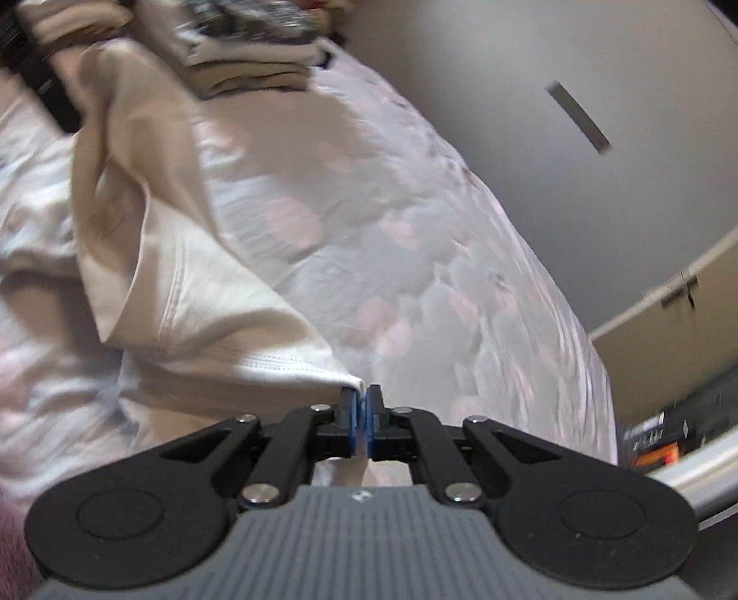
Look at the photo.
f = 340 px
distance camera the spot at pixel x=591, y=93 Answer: 1.204 metres, roughly.
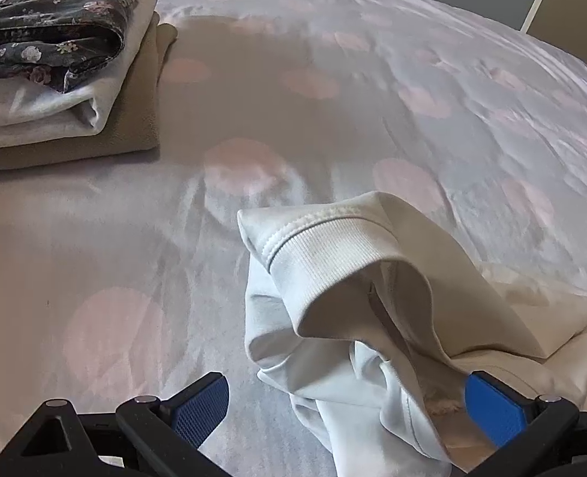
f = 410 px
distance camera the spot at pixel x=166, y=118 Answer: 0.362 metres, roughly.
